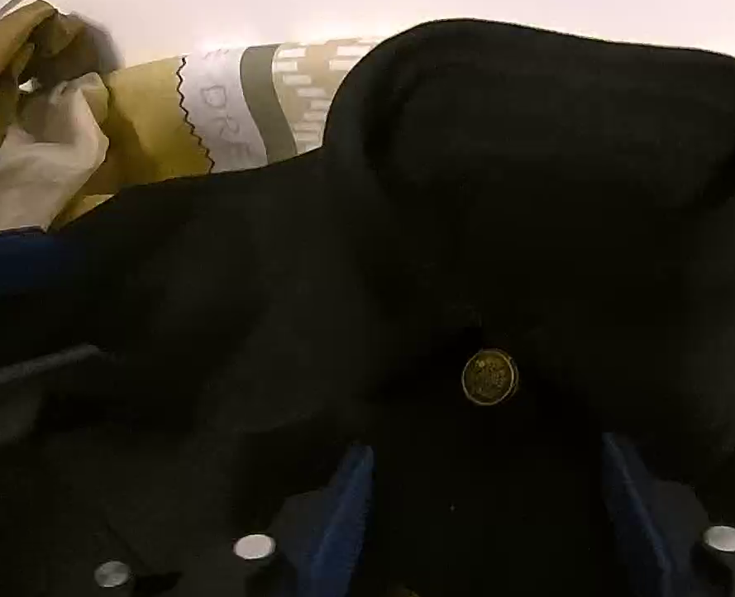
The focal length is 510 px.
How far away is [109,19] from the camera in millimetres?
252

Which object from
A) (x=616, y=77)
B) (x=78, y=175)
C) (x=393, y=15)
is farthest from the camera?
(x=78, y=175)

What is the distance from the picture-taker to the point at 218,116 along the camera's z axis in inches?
10.07

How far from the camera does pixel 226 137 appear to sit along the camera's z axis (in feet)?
0.861

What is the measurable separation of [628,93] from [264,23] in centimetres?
16.4

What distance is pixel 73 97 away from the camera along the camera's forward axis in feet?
0.842

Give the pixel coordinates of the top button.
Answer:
(489, 376)

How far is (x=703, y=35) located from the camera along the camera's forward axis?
13.0cm

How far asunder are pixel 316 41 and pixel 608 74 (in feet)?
0.415

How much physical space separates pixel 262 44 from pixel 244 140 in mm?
55

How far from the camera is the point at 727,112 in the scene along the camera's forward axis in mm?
124

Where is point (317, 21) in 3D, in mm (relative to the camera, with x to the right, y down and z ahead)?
(-28, -119, 200)

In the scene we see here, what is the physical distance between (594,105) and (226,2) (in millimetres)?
180

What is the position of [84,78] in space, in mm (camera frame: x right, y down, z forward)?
(-187, -137, 267)

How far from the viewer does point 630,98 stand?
5.42 inches

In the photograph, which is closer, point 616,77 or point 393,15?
point 616,77

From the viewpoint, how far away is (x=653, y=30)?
0.139 m
